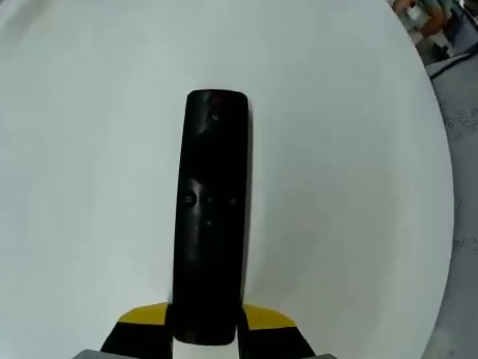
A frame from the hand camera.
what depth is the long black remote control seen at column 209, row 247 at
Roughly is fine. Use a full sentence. The distance from the camera to the long black remote control seen at column 209, row 247 is 0.11 meters.
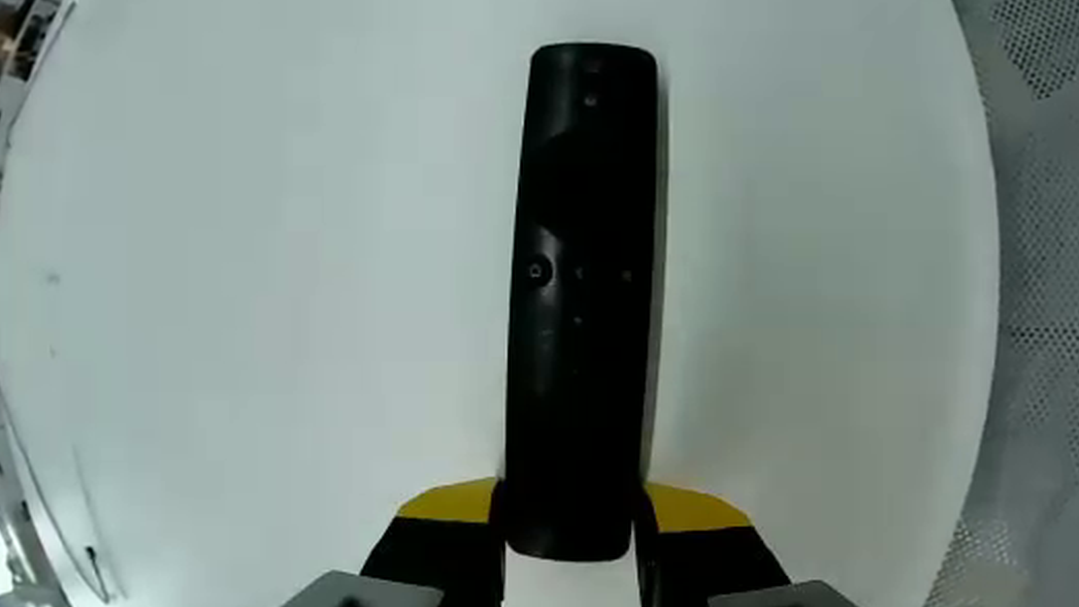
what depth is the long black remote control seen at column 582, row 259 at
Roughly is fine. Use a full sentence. The distance from the camera to the long black remote control seen at column 582, row 259 is 0.11 meters.
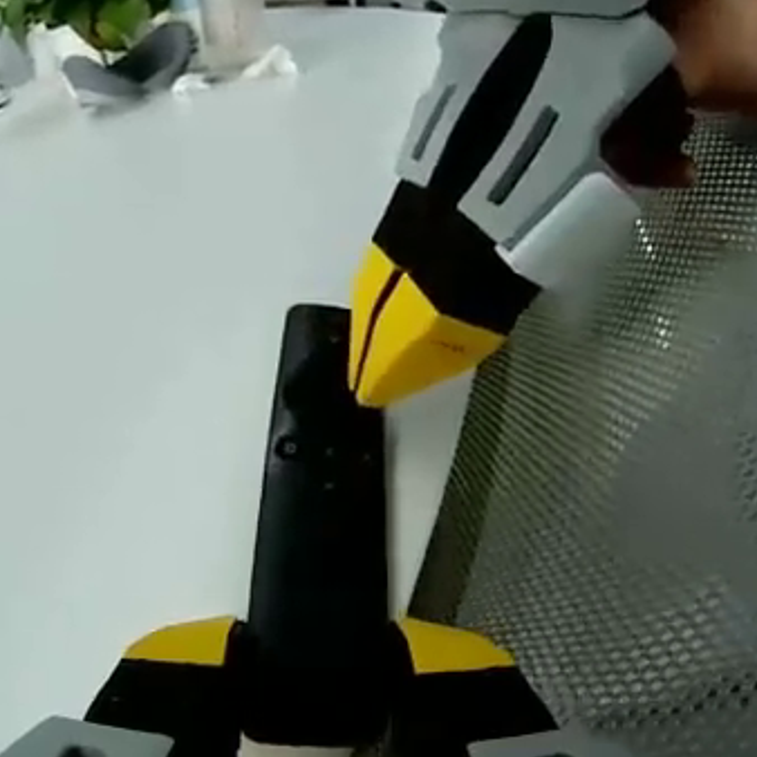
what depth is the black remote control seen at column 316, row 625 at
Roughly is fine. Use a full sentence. The distance from the camera to the black remote control seen at column 316, row 625 is 0.11 meters.
